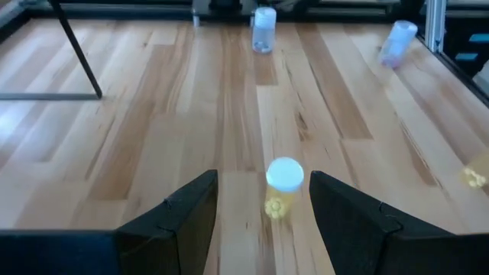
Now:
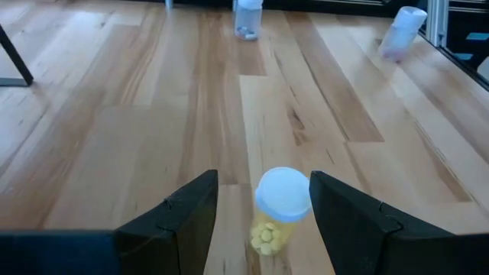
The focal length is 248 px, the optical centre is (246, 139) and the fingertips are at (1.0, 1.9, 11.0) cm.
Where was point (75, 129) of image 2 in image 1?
[136, 132]
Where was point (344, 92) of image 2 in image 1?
[343, 97]
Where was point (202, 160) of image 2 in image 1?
[229, 154]
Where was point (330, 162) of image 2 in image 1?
[326, 155]
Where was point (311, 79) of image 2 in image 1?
[315, 86]
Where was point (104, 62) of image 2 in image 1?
[150, 78]
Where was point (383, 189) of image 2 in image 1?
[367, 176]
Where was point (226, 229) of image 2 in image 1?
[247, 202]
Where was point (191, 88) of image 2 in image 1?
[218, 97]
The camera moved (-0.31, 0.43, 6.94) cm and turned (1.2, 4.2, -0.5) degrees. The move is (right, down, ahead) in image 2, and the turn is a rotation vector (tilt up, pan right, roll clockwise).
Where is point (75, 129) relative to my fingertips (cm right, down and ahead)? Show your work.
Same point in image 1: (136, 132)
Lens distortion: small
Without the rotation = (136, 132) rotated by (-1.2, -4.2, 0.5) degrees = (114, 136)
Disparity in x = 114 - 75 = 39 px
Pixels from centre = 114 - 246 = -132 px
Depth = (focal length * move right - pixels from centre * move ahead) / disparity = (248 * (-0.31) - (-132) * 6.94) / 39 = (-76.88 - (-916.08)) / 39 = 839.2 / 39 = 21.5 cm
Right of the camera ≈ -15.0 cm
Down from the camera ≈ -0.9 cm
Offset = (right, down, depth) - fingertips = (-15.0, -0.9, 21.5) - (1.0, 1.9, 11.0) = (-16.0, -2.8, 10.5) cm
Between the fingers? no
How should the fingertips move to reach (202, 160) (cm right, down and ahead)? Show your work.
Same point in image 1: (229, 154)
Lens distortion: small
Without the rotation = (229, 154) rotated by (-1.2, -4.2, 0.5) degrees = (210, 159)
Disparity in x = 210 - 202 = 8 px, too small to triangulate
Depth by eye ≈ 19.9 cm
Right of the camera = (x - centre x) * depth / focal length = (202 - 246) * 19.9 / 248 = -3.5 cm
Down from the camera = (y - centre y) * depth / focal length = (160 - 139) * 19.9 / 248 = 1.7 cm
Offset = (right, down, depth) - fingertips = (-3.5, 1.7, 19.9) - (1.0, 1.9, 11.0) = (-4.5, -0.2, 8.9) cm
Between the fingers? no
